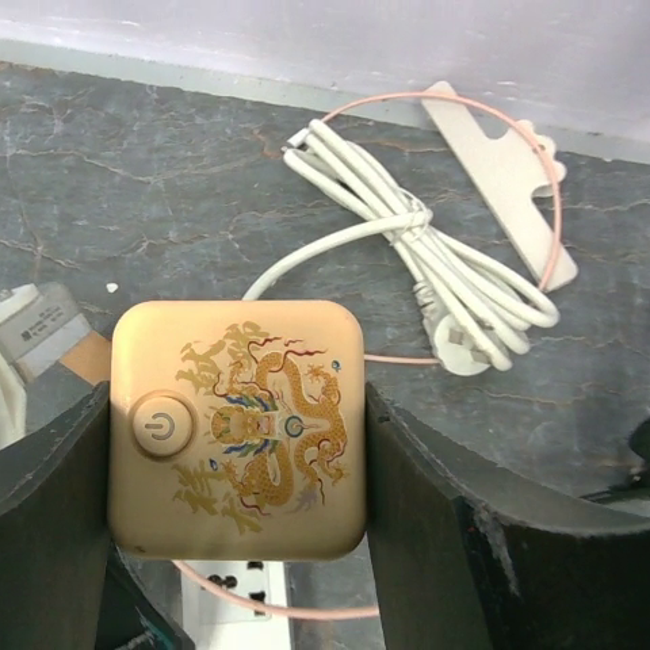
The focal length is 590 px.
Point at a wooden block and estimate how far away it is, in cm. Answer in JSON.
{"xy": [87, 359], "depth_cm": 31.8}
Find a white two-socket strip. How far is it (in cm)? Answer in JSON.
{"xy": [234, 622], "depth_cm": 26.4}
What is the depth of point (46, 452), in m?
0.098
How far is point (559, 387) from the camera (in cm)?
31.1
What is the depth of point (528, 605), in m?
0.061
